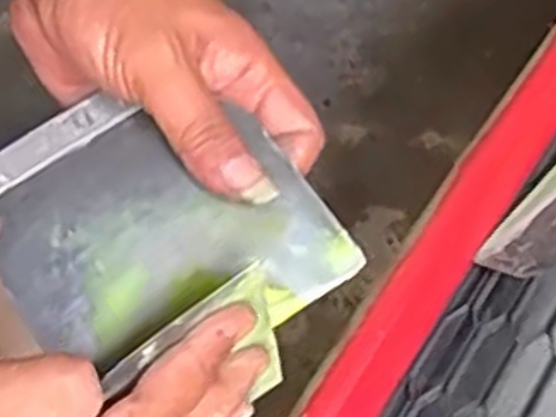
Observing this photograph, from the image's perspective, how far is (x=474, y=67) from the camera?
1.693 m

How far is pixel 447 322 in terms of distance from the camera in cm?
67.3

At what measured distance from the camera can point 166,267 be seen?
37.3cm

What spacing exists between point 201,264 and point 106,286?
1.44 inches

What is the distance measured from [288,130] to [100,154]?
7.6cm

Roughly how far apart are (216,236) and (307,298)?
0.042 metres

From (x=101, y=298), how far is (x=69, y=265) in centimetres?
1.8

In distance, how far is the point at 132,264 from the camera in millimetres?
374

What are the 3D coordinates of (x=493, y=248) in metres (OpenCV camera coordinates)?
(0.151, 0.028, 0.687)

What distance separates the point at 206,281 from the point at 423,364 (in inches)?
12.69

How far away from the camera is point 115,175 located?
0.384 metres

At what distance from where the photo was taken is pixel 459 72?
170.5 centimetres

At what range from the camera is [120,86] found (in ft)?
1.207

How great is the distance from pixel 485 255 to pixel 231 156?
1.166ft

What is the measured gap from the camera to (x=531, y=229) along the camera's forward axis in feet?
2.242

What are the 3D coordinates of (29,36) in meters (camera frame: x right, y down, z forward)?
(-0.102, -0.071, 0.394)

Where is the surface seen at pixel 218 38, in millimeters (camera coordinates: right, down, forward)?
(-24, -67, 378)

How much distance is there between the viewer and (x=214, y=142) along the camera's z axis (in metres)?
0.372
